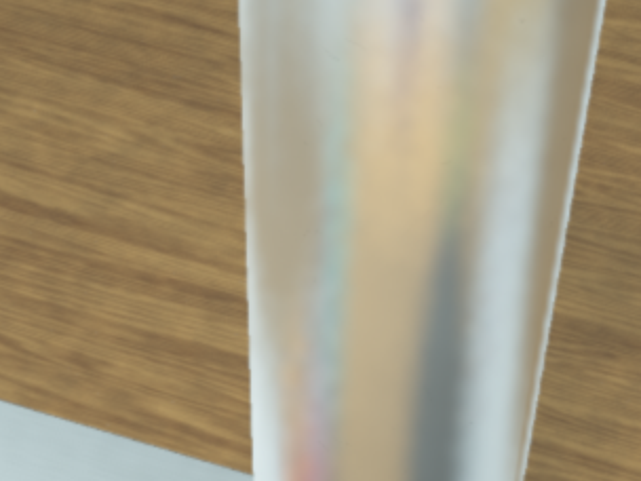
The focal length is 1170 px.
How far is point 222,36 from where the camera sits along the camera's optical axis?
2.01m

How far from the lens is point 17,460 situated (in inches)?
23.75

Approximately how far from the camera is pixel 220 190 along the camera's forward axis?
175.6cm

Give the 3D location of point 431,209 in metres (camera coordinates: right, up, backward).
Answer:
(0.023, 0.006, -0.242)

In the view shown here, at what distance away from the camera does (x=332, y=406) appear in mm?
279

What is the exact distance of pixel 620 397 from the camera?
1.49m

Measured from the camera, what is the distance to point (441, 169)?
236mm

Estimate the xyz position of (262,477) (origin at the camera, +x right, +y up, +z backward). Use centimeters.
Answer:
(-1.6, -6.5, -32.1)

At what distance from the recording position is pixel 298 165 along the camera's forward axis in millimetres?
248

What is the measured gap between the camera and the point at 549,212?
0.847 ft

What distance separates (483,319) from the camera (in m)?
0.26
